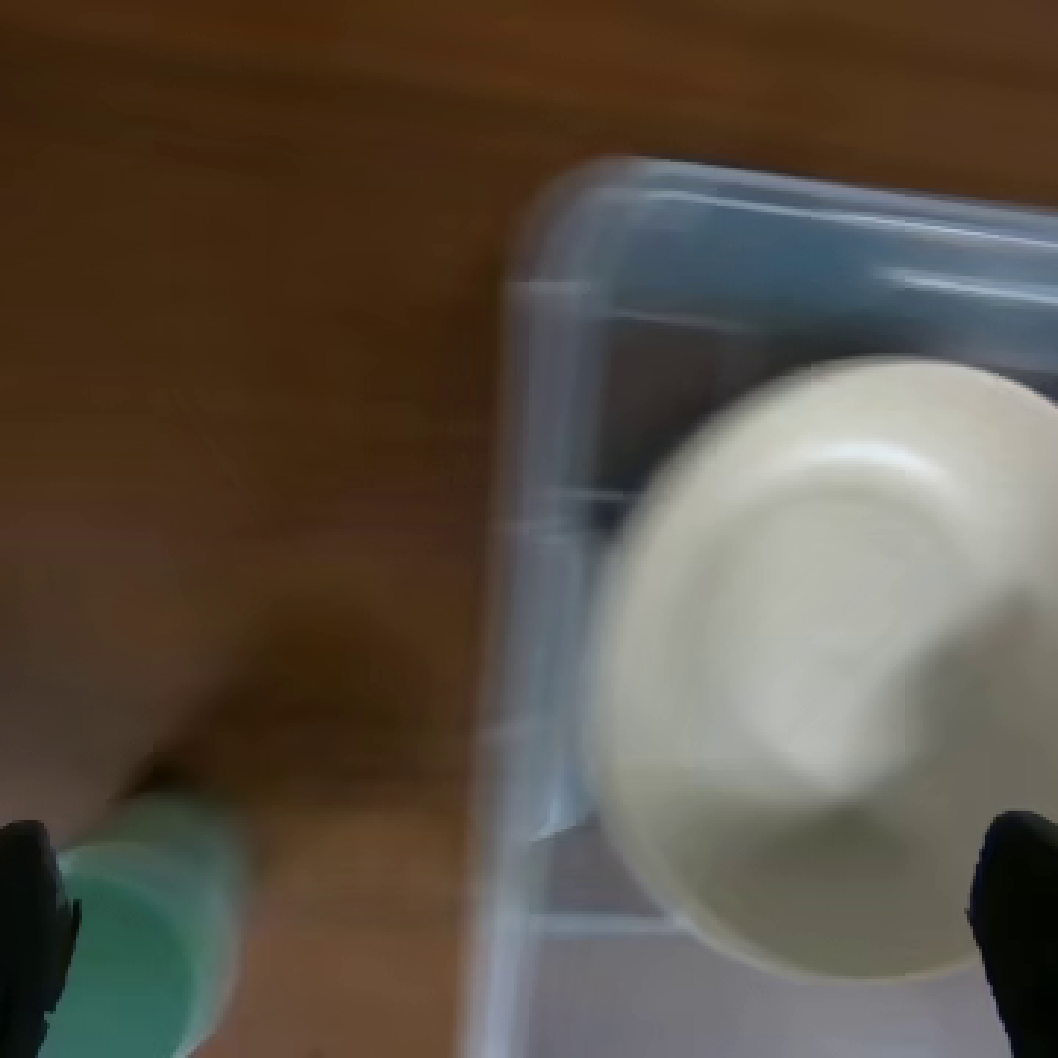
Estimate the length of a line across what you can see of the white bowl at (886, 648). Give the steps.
Physical size ≈ 19.9 cm
Edges: (855, 977), (911, 359)
Size in pixels = sqrt((911 - 855)^2 + (977 - 359)^2) = 621 px
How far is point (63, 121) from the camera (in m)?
0.33
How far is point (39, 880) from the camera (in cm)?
9.0
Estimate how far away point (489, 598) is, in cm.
36.4
